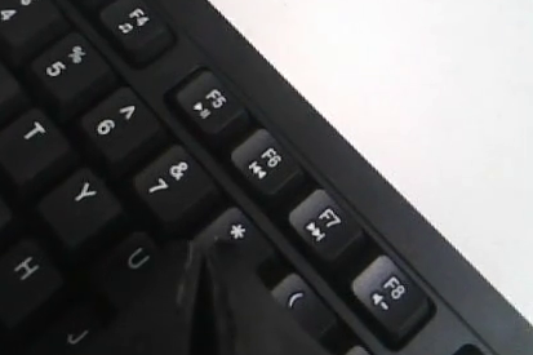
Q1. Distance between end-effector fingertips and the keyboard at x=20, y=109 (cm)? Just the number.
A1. 6.5

